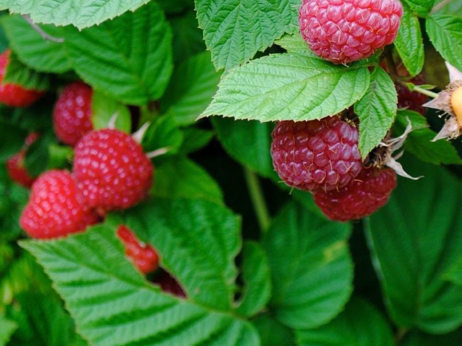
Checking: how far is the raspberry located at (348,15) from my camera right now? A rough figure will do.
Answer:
Approx. 22 cm.
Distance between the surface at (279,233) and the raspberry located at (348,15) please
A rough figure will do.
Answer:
Approx. 11 cm.
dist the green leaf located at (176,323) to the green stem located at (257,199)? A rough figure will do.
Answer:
Approx. 5 cm.
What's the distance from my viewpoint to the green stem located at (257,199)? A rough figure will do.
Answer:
Approx. 34 cm.
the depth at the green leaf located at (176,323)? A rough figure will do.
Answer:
Approx. 30 cm.
